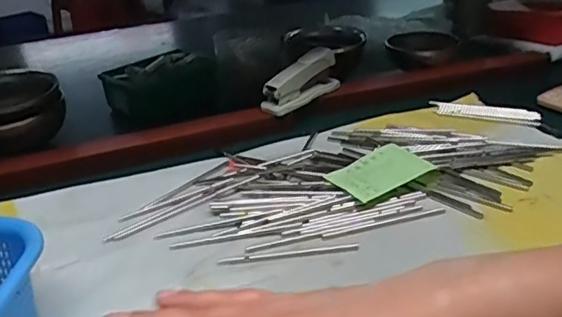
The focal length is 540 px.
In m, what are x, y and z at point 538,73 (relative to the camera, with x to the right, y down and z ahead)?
(0.350, -0.116, 0.736)

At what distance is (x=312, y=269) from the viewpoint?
0.443m

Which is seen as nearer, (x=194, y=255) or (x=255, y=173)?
(x=194, y=255)

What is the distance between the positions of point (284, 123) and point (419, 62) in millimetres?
247

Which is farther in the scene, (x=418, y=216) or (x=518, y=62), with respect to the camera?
(x=518, y=62)

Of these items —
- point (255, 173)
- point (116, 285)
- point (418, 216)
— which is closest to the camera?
point (116, 285)

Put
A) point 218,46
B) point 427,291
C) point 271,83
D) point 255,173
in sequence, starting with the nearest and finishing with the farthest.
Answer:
point 427,291 < point 255,173 < point 271,83 < point 218,46

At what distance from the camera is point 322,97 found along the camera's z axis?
0.711 m

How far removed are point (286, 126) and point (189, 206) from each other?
7.59 inches

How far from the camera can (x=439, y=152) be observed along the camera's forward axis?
1.837 ft

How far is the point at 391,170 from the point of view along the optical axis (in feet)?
1.750

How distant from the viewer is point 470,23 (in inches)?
35.37

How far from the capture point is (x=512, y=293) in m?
0.246

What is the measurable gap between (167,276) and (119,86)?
0.346 meters

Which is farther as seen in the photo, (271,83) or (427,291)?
(271,83)

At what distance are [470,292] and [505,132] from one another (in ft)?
1.406

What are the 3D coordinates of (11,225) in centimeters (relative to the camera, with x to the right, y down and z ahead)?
(-19.6, 4.9, 39.3)

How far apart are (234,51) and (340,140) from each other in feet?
0.689

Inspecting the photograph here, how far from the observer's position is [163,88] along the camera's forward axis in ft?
2.424

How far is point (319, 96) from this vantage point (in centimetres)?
70.7

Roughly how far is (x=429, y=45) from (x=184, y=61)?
13.80 inches

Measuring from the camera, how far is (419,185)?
53.6 cm

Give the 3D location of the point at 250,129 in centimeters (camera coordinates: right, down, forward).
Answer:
(-3.7, -3.5, 66.6)
